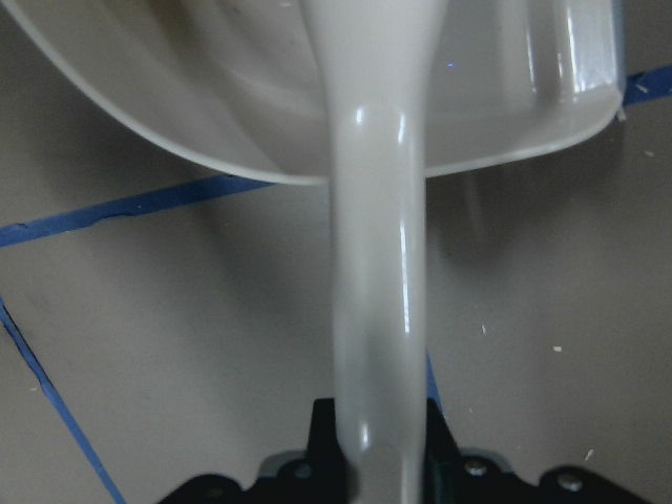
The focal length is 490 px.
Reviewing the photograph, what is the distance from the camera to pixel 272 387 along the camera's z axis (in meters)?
0.26

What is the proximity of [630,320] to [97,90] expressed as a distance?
21.1 cm

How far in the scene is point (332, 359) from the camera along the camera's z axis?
246mm

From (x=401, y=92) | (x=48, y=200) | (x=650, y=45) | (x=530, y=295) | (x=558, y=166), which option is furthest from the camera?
(x=48, y=200)

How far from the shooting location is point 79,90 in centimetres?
21.4

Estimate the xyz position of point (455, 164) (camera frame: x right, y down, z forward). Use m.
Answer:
(0.042, -0.032, 0.176)

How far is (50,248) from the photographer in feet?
0.84

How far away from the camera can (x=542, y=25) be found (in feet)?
0.53

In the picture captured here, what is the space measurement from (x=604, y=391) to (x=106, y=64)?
0.23 meters

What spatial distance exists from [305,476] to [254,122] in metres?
0.12

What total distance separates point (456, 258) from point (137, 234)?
153 mm

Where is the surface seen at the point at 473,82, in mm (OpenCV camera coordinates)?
(49, -61, 174)

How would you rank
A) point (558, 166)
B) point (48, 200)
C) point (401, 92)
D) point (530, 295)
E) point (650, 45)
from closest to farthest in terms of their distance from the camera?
point (401, 92), point (650, 45), point (558, 166), point (530, 295), point (48, 200)

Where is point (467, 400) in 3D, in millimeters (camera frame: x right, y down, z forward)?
(64, 72, 238)

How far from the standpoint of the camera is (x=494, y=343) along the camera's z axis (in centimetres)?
22.1

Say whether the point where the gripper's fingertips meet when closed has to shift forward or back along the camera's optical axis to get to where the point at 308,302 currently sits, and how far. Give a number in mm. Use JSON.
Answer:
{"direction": "forward", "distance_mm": 74}

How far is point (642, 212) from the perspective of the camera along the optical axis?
0.18m

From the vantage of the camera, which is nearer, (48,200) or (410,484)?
(410,484)

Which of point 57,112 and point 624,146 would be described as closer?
point 624,146

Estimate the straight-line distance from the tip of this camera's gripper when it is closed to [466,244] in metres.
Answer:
0.09

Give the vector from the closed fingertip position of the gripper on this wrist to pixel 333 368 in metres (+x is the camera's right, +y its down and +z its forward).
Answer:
(-0.014, 0.000, 0.088)

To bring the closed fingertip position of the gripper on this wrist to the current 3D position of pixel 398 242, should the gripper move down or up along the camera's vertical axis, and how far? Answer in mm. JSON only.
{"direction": "up", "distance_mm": 61}

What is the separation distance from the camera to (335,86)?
115 mm

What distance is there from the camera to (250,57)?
18.6cm

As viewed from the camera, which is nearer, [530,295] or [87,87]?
[87,87]

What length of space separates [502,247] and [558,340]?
0.05 metres

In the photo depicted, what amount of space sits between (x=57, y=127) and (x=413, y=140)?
187mm
